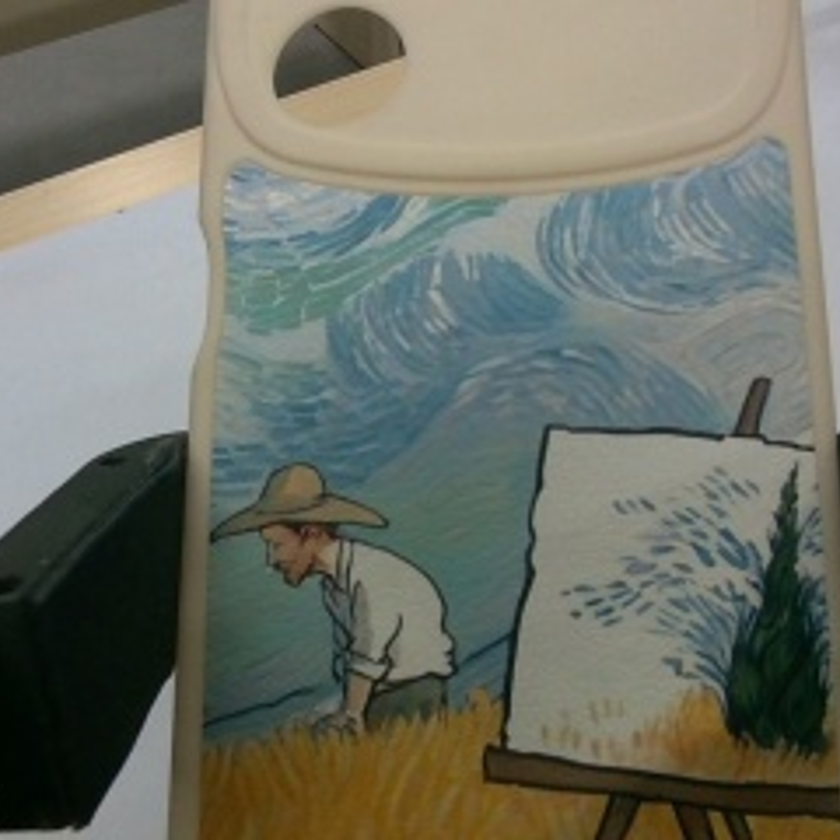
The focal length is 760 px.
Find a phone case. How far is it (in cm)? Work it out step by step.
Pixel: (512, 614)
Opposite edges: (194, 420), (831, 420)
Size in the image = 831 − 194 = 637 px
Real size ≈ 6.9 cm
Depth = focal length × real size / size in the image = 760 × 6.9 / 637 = 8.2 cm
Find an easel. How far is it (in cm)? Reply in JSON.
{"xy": [631, 789], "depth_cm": 7.8}
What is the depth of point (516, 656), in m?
0.08
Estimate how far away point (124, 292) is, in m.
0.33
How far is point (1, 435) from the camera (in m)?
0.28
